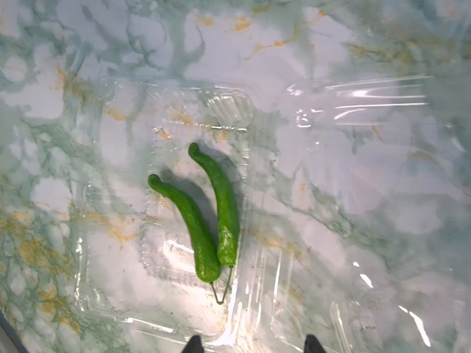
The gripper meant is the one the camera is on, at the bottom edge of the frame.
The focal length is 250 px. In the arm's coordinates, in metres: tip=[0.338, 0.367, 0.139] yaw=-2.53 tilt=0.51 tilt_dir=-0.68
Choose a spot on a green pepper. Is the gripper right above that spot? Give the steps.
Green pepper: pixel (208, 268)
Where the gripper would land: (267, 275)
Offset right in the image ~ -0.049 m
Offset up in the image ~ 0.006 m
Image right, in the arm's axes = (cos(yaw), sin(yaw)) = (cos(-2.53), sin(-2.53)) = (-0.819, -0.574)
Image up, in the arm's axes = (-sin(yaw), cos(yaw)) = (0.574, -0.819)
Move = offset right * image right + offset up * image up = -0.049 * (-0.819, -0.574) + 0.006 * (0.574, -0.819) = (0.044, 0.023) m
Goal = tip + move = (0.338, 0.367) + (0.044, 0.023) = (0.382, 0.390) m
Length of the move = sqrt(0.044**2 + 0.023**2) = 0.050 m
Lined up (within 0.02 m)? 0.050 >= 0.02, so no
